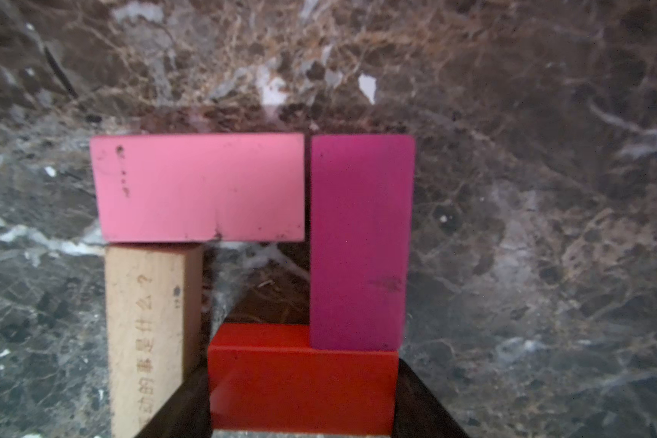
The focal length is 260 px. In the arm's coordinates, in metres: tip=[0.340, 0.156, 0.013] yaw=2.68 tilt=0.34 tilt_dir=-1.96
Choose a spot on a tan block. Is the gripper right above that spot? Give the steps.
Tan block: pixel (147, 337)
Spot straight below the gripper: (300, 370)
Error right in the image ≈ -0.048 m
Error up in the image ≈ 0.018 m
Image right, in the arm's axes = (cos(yaw), sin(yaw)) = (cos(2.68), sin(2.68)) = (-0.895, 0.445)
Image up, in the arm's axes = (-sin(yaw), cos(yaw)) = (-0.445, -0.895)
Move = error right · image right + error up · image up = -0.048 · (-0.895, 0.445) + 0.018 · (-0.445, -0.895) = (0.035, -0.037) m
Goal = tip + move = (0.340, 0.156) + (0.035, -0.037) = (0.375, 0.119) m
Length of the move = √(0.035² + (-0.037)²) = 0.051 m
Lined up (within 0.02 m)? 0.051 ≥ 0.02, so no
